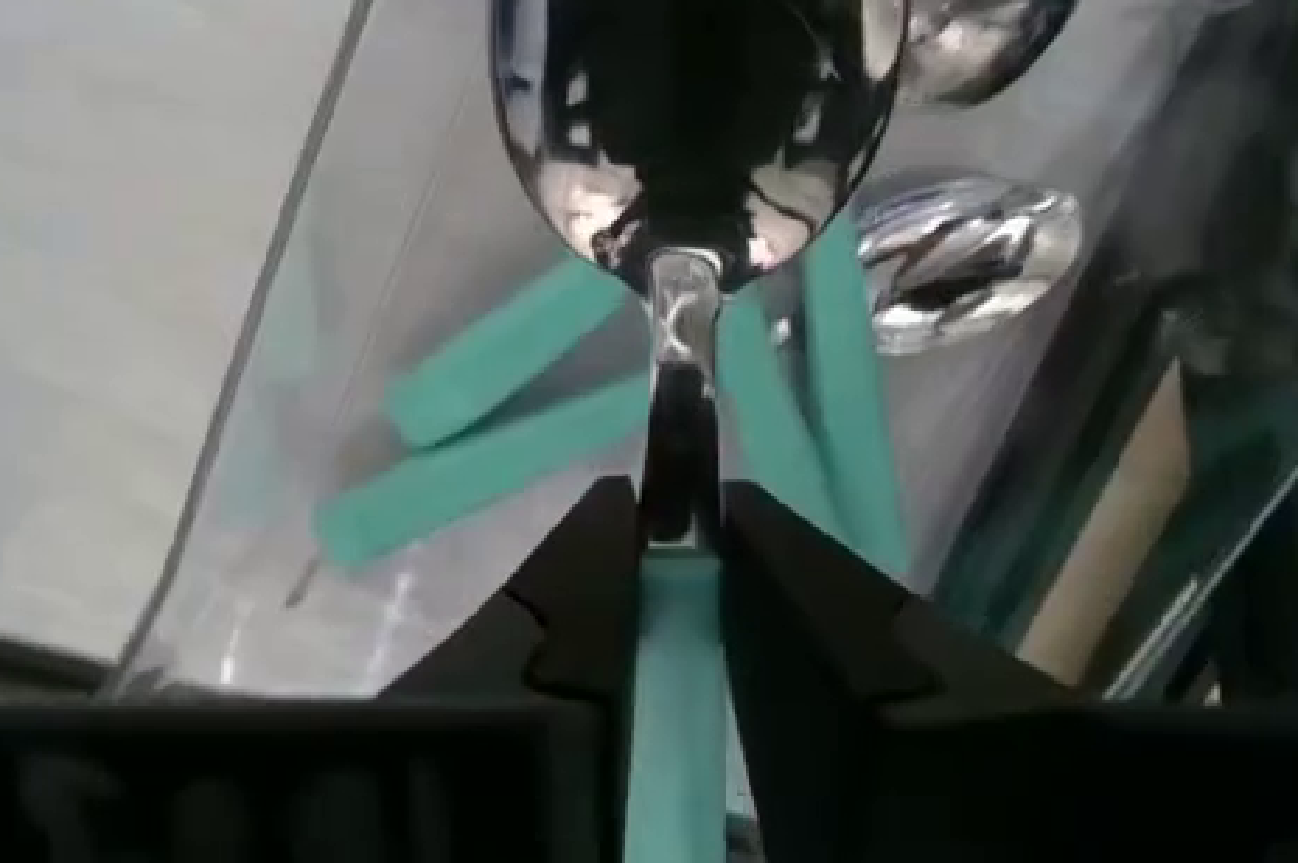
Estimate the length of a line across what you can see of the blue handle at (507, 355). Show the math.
Real span ≈ 1.8 cm
Endpoints: (480, 320), (526, 380)
Span in the image = √((526 − 480)² + (380 − 320)²) = 76 px
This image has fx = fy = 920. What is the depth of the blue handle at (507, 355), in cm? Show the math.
Depth = focal length × real span ÷ span in the image = 920 × 1.8 ÷ 76 = 21.8 cm
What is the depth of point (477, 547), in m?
0.26
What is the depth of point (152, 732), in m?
0.04
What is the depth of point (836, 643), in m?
0.07
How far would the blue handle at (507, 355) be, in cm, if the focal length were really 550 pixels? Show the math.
Depth = focal length × real span ÷ span in the image = 550 × 1.8 ÷ 76 = 13.0 cm
